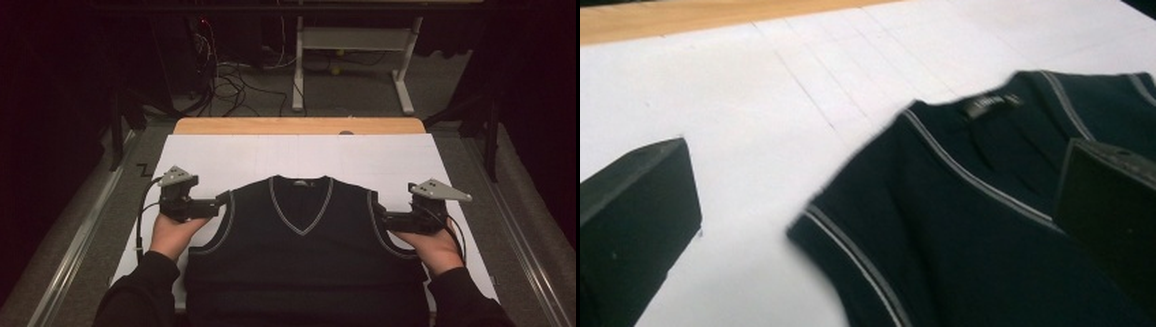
**Please report the distance between the lens and the small dark neck label seen at <990, 103>. I need it in meters. A rough figure will do. Leave out the unit.**
0.31

**Range to the dark sleeveless sweater seen at <1004, 256> in meters? A rough figure will do. Leave out the unit.**
0.21

**Point <900, 46> and point <739, 140>: which of them is farther from the lens?**
point <900, 46>

**For the log: distance between the dark sleeveless sweater seen at <1004, 256> and point <900, 46> in meters? A rough figure will do. Leave out the unit.**
0.23

**Find the depth of point <850, 2>. I need it in meters. A rough figure will do. Leave out the unit.**
0.43

